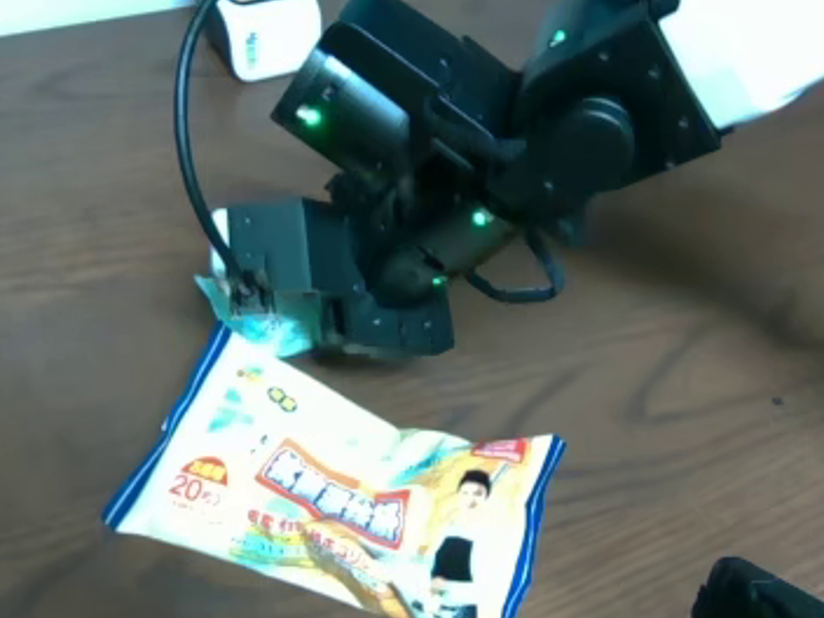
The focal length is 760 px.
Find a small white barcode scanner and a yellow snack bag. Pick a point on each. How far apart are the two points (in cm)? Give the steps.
Small white barcode scanner: pixel (265, 29), depth ≈ 65.0 cm
Yellow snack bag: pixel (380, 513), depth ≈ 41.5 cm
Gap in the image plane ≈ 36.8 cm
Depth gap = 65.0 - 41.5 = 23.5 cm
Distance = √(gap in the image plane² + depth gap²) = √(36.8² + 23.5²) = 43.7 cm
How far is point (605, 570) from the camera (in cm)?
42.0
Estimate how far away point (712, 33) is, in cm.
25.6
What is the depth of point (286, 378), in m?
0.459
